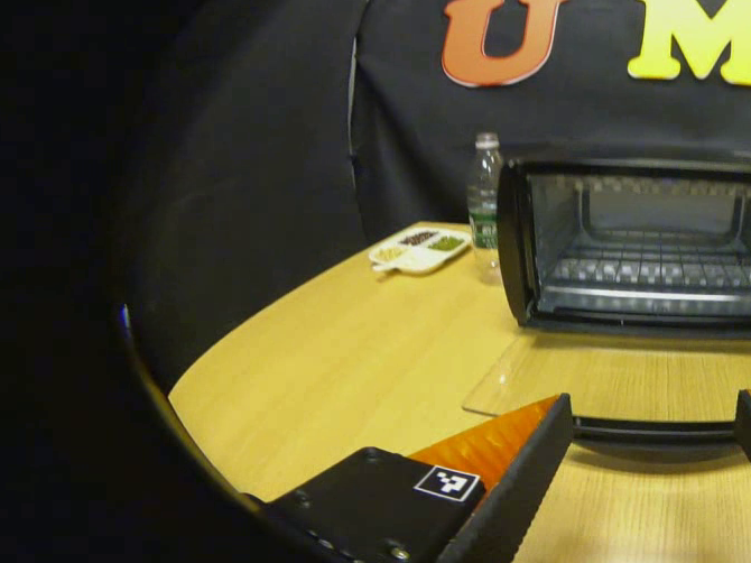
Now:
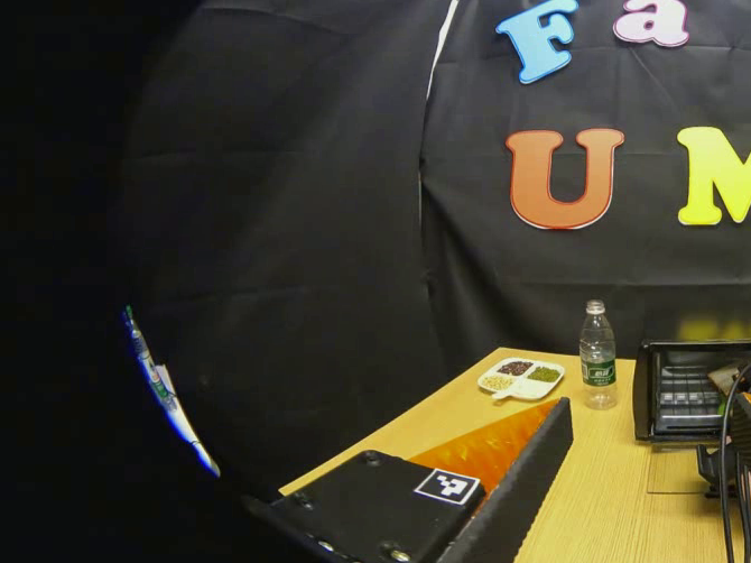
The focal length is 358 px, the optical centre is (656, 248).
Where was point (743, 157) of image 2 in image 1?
[711, 13]
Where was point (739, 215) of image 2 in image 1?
[702, 71]
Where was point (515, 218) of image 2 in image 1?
[444, 78]
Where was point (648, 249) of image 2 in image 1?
[592, 105]
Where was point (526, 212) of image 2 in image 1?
[456, 71]
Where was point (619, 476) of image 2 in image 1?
[466, 369]
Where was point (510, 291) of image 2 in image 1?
[436, 163]
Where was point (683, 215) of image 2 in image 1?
[634, 67]
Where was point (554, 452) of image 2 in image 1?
on the gripper
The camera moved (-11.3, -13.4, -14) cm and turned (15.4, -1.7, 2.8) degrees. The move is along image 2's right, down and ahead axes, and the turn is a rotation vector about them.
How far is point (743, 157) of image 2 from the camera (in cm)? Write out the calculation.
In image 1: (711, 13)
Lens distortion: too large to triangulate
Estimated depth ~ 89.3 cm
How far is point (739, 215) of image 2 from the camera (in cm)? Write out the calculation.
In image 1: (702, 71)
Lens distortion: too large to triangulate
Estimated depth ~ 89.6 cm
